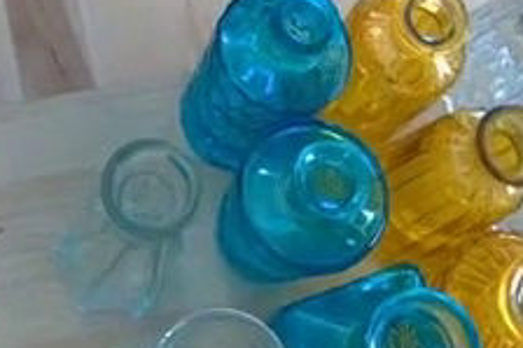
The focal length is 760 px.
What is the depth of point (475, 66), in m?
0.41
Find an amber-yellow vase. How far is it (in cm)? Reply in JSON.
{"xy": [521, 286], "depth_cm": 32.0}
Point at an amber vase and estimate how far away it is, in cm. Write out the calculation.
Pixel: (465, 169)
Edge pixels: (418, 131), (489, 230)
Span in the image = √((489 − 418)² + (230 − 131)²) = 122 px
Physical span ≈ 5.4 cm
Distance = focal length × physical span / span in the image = 760 × 5.4 / 122 = 33.6 cm
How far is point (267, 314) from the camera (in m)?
0.40
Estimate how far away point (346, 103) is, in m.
0.36
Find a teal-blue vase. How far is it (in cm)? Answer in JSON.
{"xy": [377, 325], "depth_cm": 27.2}
